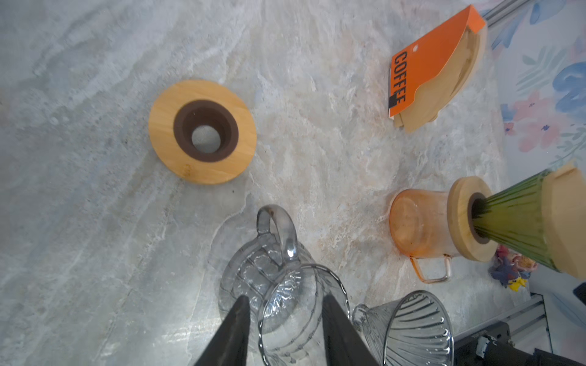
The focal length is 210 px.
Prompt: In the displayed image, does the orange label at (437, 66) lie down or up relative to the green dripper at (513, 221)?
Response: up

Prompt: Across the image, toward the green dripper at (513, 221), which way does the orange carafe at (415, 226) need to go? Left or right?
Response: right

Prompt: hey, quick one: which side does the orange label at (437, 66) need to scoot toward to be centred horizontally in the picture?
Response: left

